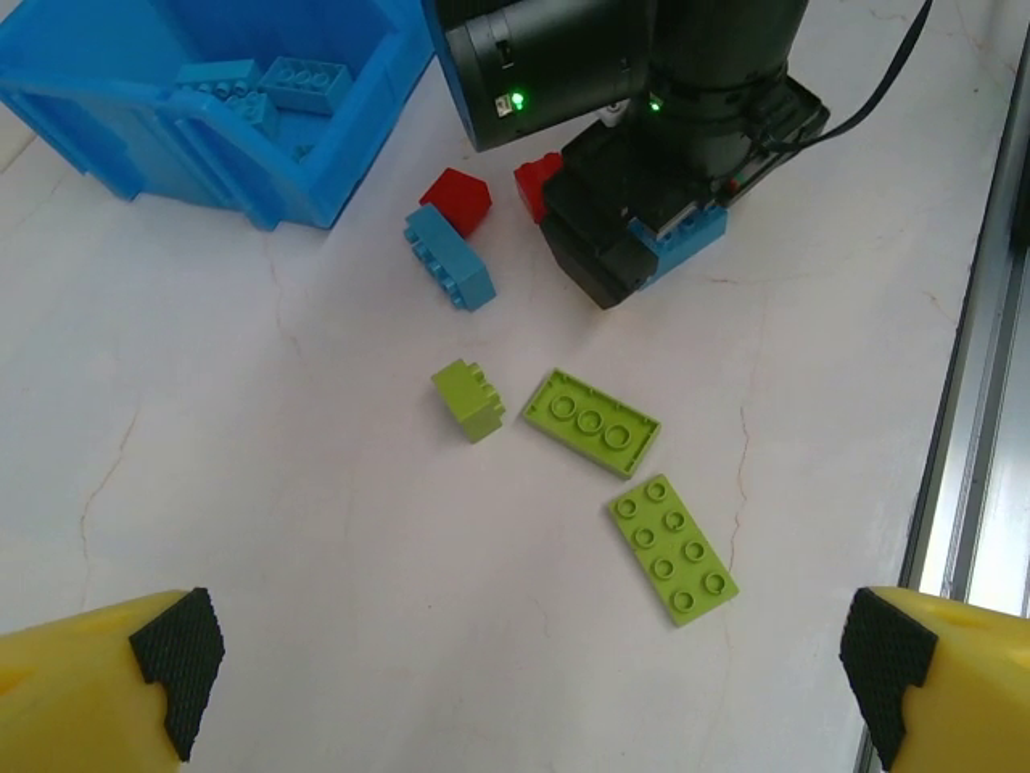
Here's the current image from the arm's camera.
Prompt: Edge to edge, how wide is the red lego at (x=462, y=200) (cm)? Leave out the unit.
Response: 3.7

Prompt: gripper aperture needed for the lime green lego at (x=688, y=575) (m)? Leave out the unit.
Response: 0.031

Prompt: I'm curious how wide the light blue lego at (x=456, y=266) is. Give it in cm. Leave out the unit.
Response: 2.7

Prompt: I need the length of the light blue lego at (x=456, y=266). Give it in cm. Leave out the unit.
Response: 6.9

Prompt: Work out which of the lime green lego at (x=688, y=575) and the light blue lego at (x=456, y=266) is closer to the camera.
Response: lime green lego

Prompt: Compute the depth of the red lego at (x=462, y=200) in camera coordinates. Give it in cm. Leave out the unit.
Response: 38.8

